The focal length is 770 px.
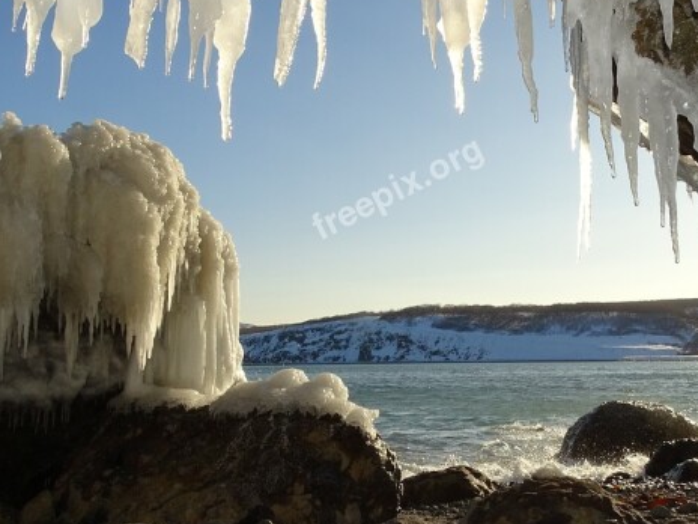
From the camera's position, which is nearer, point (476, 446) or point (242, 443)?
point (242, 443)

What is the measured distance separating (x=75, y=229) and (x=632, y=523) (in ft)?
24.1

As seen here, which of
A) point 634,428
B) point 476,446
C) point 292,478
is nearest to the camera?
point 292,478

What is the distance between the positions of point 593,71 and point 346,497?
23.6 feet

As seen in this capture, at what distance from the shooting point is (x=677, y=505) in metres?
11.4

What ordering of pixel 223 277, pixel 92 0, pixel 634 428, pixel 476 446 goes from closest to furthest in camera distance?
1. pixel 92 0
2. pixel 223 277
3. pixel 634 428
4. pixel 476 446

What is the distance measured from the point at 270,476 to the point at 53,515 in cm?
266

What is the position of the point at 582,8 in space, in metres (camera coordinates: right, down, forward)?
(1.25, -1.35, 3.97)

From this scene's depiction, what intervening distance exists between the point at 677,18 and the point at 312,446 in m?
7.47

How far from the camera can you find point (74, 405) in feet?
37.5

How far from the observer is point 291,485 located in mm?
9827

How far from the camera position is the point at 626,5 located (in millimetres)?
3991

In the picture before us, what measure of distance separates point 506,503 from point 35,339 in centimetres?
670

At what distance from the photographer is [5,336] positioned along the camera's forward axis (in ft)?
31.7

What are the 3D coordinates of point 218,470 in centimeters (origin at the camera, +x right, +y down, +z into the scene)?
(-160, 261, 999)

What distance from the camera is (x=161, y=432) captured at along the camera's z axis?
1053 cm

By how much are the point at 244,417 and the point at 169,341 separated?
1884 millimetres

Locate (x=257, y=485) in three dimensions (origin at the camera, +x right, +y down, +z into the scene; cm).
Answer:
(-110, 276, 982)

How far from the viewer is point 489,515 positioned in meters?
8.00

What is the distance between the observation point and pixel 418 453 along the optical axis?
76.8 feet

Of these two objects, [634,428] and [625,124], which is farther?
[634,428]

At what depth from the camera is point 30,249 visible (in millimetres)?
9413

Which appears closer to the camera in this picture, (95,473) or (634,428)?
(95,473)
